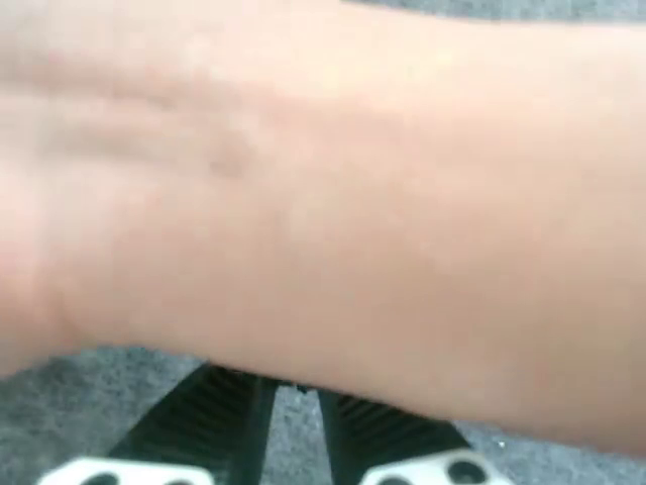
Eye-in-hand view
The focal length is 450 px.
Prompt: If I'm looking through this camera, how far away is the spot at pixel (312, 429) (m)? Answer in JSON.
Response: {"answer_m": 0.143}

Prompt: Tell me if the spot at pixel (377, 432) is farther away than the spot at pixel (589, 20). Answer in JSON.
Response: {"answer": false}

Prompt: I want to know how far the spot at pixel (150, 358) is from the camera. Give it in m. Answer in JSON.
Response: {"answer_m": 0.139}

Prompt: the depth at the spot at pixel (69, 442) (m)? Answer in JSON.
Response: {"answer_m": 0.130}

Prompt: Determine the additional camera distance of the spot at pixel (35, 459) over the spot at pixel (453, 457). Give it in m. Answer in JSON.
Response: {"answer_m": 0.055}

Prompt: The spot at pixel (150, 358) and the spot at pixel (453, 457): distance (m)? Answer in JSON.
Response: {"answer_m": 0.100}

